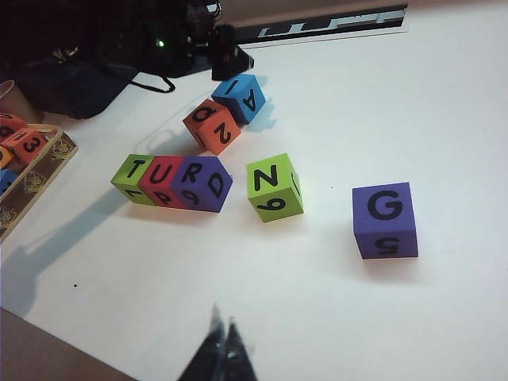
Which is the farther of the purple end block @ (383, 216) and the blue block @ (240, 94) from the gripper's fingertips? blue block
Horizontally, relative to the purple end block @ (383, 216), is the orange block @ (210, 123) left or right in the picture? left
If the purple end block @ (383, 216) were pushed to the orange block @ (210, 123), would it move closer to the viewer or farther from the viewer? farther
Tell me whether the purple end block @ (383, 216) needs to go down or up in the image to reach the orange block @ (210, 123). up
